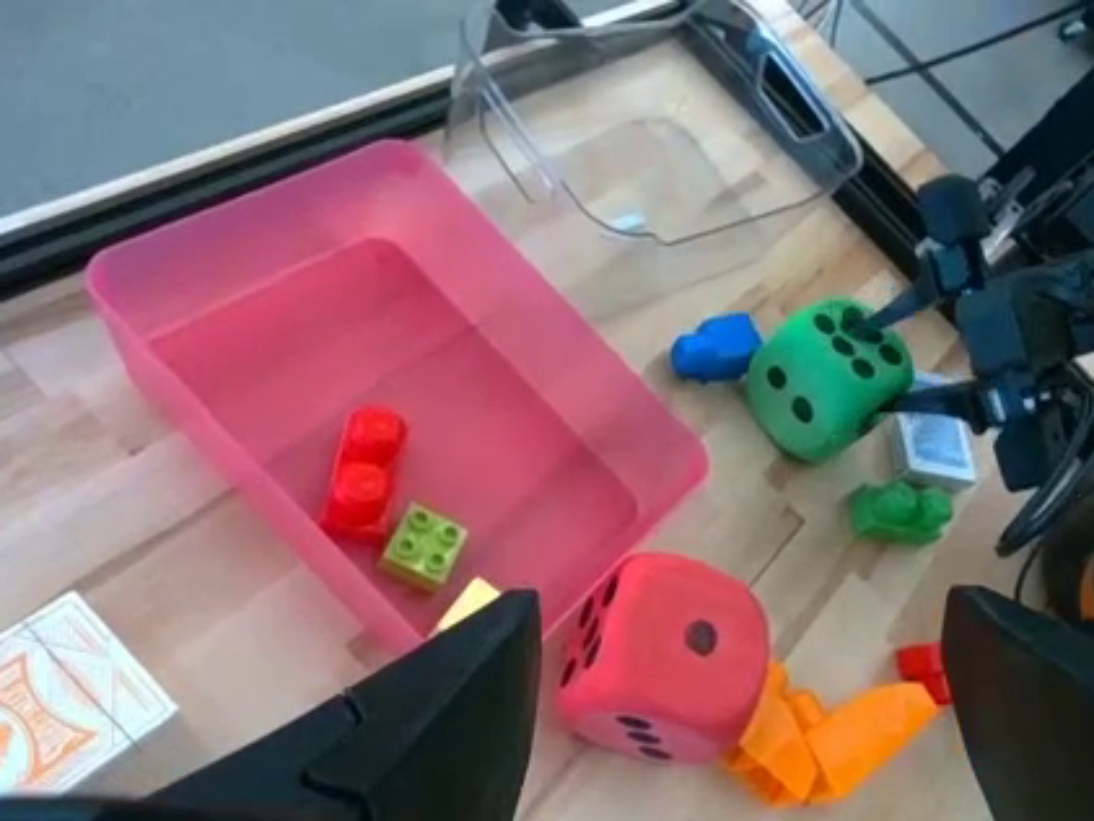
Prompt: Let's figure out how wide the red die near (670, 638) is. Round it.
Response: 10 centimeters.

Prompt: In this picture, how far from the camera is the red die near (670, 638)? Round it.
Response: 39 centimeters.

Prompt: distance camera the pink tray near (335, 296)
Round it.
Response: 47 centimeters.

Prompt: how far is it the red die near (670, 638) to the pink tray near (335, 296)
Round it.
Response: 27 centimeters.

